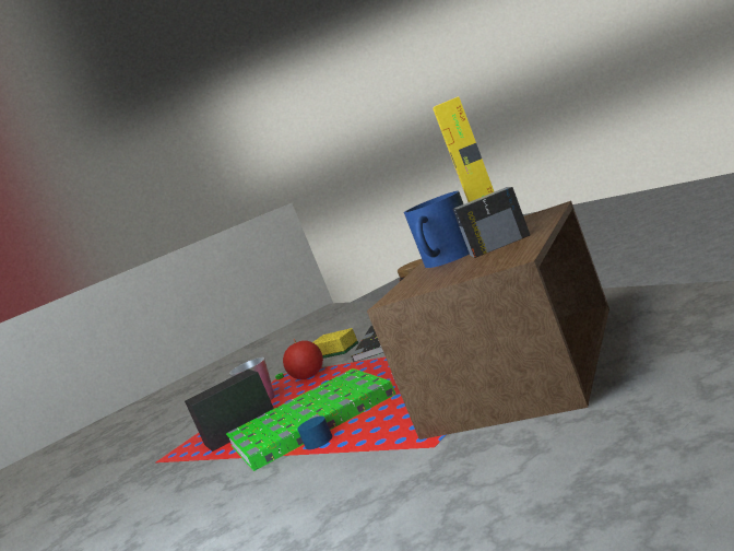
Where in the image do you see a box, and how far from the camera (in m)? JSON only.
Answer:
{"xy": [463, 149], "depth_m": 1.002}

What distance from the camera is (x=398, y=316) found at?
2.896ft

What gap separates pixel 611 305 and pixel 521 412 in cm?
37.0

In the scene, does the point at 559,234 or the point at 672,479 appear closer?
the point at 672,479

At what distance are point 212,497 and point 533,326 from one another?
20.51 inches

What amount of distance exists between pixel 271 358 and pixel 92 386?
1.634 ft

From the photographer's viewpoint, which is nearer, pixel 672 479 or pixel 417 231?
pixel 672 479

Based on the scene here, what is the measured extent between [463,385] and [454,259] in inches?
7.79

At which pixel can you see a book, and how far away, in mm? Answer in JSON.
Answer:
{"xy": [321, 401], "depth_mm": 1166}

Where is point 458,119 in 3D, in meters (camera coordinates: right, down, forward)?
(0.127, -0.217, 0.995)

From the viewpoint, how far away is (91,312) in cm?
187.0

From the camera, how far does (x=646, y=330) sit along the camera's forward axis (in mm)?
983

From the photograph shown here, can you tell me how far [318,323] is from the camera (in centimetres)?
197.0

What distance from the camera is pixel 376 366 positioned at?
1.328m

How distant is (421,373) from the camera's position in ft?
2.933

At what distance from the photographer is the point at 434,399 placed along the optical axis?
0.898 m

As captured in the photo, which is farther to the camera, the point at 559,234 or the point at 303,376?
the point at 303,376

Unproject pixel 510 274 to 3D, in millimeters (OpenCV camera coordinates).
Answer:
(164, -1, 813)

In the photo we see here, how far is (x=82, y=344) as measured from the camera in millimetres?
1855
